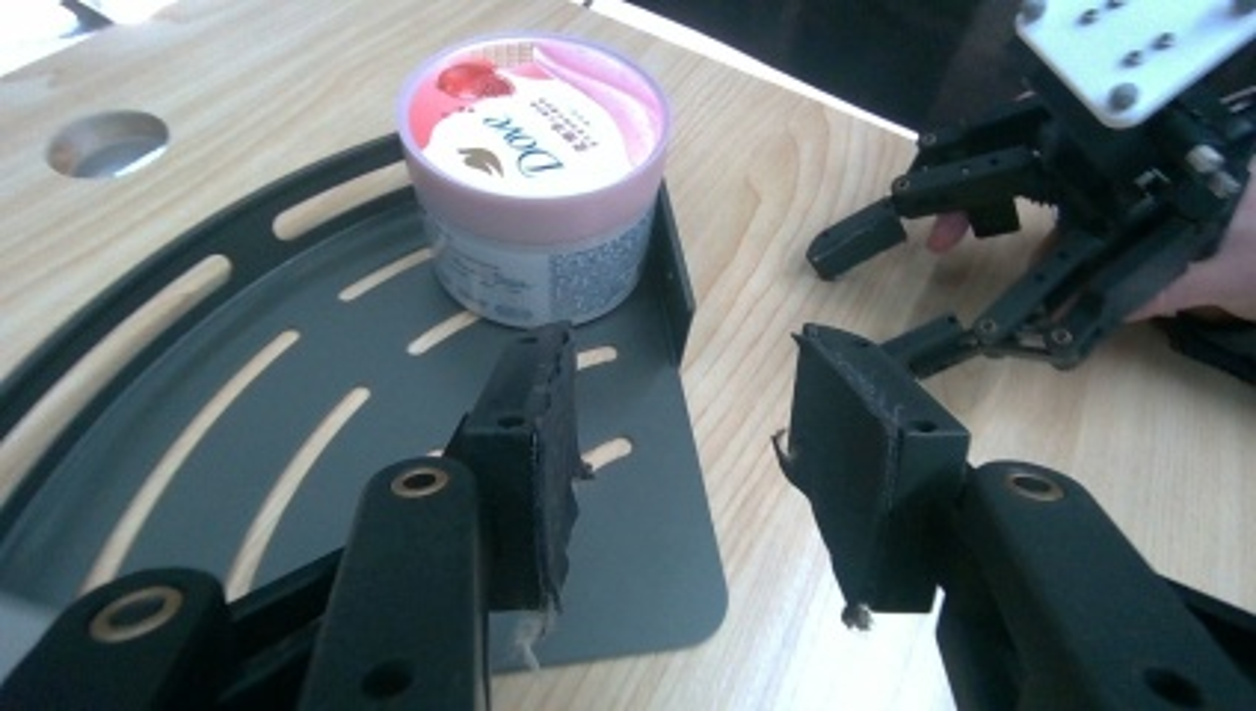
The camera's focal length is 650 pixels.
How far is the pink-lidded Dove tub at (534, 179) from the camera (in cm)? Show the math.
True size ≈ 8.3 cm
Edge pixels: (413, 180), (659, 180)
Apparent size = 659 − 413 = 246 px
Depth = focal length × true size ÷ apparent size = 650 × 8.3 ÷ 246 = 21.9 cm
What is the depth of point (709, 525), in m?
0.219
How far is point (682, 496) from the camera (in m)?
0.224
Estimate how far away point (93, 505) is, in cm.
20.5
